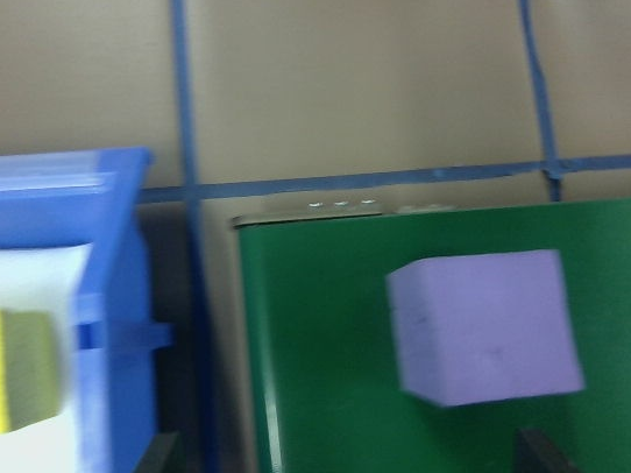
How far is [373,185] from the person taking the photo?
0.354 metres

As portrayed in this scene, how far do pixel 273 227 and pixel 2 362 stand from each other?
142 mm

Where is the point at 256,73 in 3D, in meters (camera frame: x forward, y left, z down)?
(0.362, 0.039, -0.109)

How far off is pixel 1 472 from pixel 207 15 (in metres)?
0.307

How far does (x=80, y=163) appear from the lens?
0.289 metres

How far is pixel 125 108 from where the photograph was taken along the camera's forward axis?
1.163 ft

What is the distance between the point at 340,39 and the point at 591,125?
0.179 m

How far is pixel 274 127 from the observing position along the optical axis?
35.7 centimetres

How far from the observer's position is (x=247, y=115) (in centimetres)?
35.8

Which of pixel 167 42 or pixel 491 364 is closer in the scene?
pixel 491 364

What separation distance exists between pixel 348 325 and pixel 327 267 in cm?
3.2

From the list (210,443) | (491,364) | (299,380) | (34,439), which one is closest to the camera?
(491,364)

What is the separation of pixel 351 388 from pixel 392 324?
0.126ft

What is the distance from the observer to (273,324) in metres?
0.271

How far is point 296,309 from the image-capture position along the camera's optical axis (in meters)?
0.273

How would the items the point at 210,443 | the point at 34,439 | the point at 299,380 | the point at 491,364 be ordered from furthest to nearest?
1. the point at 210,443
2. the point at 34,439
3. the point at 299,380
4. the point at 491,364

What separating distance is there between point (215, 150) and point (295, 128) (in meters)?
0.054

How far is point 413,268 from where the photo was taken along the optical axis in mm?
253

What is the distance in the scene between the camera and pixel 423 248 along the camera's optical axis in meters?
0.283

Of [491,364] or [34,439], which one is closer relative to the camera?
[491,364]

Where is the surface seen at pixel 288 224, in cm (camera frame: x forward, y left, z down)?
(28.2, 1.4, -0.6)

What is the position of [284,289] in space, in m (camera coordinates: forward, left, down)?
(0.275, 0.016, 0.027)

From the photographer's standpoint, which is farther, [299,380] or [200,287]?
[200,287]
